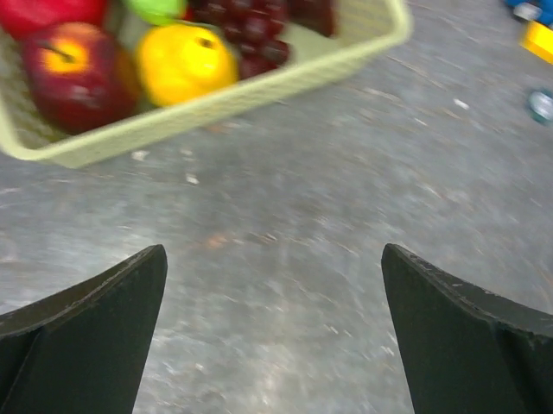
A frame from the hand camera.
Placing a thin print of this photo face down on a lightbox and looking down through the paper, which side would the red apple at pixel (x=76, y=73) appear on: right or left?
Right
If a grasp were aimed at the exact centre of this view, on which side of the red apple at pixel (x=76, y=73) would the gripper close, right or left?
Right
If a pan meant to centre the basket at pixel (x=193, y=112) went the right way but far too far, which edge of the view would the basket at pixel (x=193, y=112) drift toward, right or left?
Right
